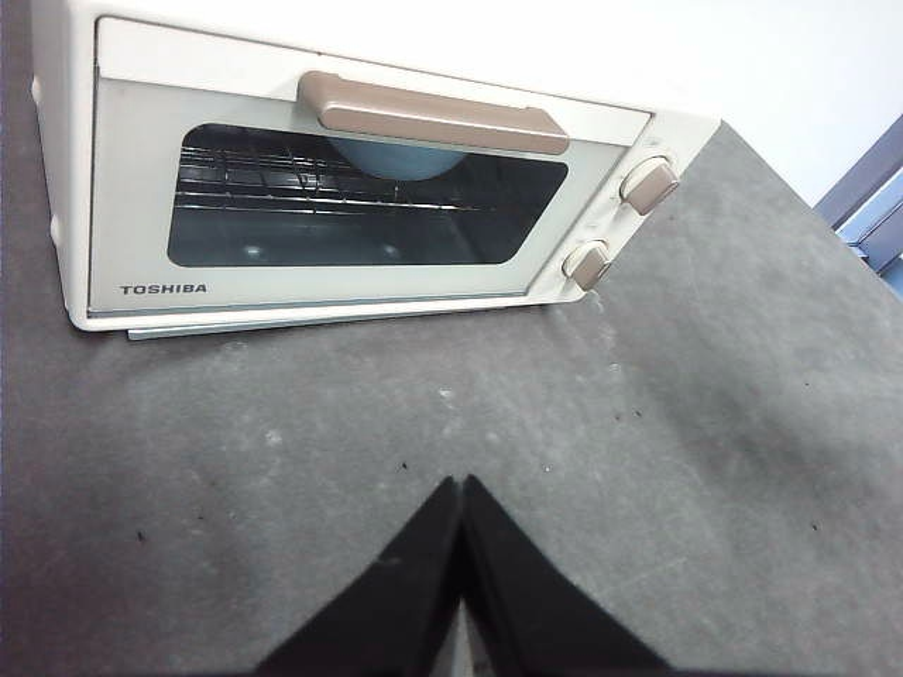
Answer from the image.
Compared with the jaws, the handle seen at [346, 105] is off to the left.
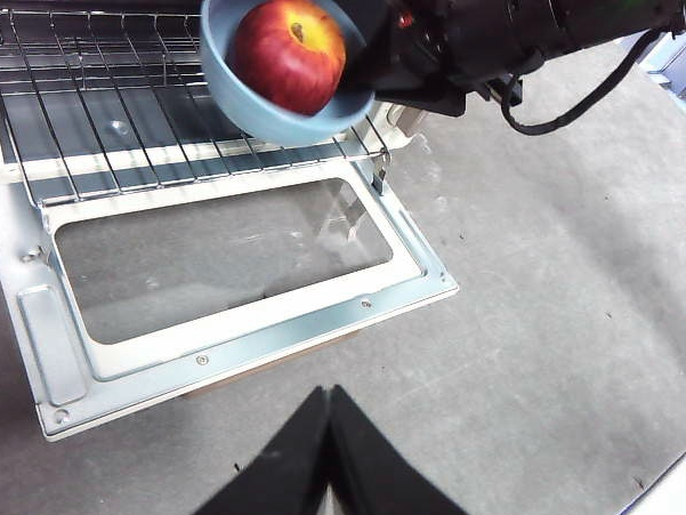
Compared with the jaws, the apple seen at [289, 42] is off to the left.
